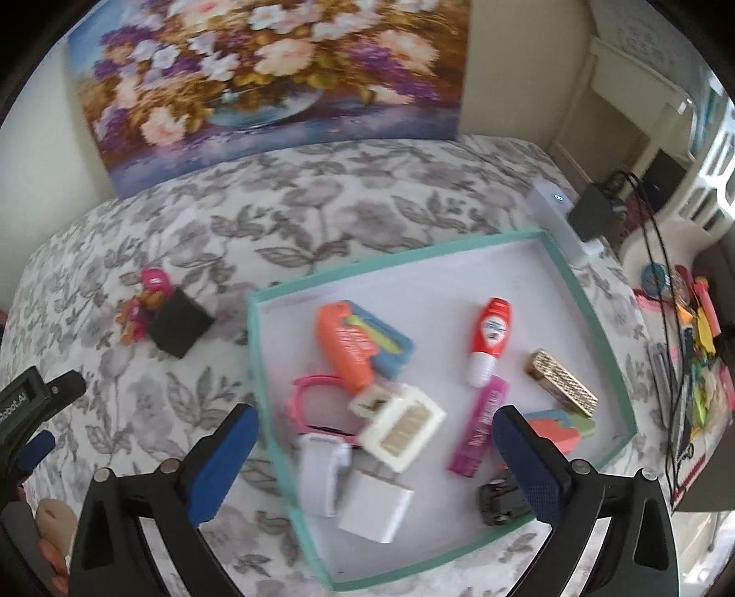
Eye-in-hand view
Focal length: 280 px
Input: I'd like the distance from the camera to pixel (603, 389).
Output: 206 millimetres
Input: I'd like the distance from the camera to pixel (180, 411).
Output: 198 millimetres
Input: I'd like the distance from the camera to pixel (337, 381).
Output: 203 millimetres
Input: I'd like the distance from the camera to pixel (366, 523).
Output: 147 millimetres
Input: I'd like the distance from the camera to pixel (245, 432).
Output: 92 millimetres
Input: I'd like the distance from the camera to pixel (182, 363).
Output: 216 millimetres
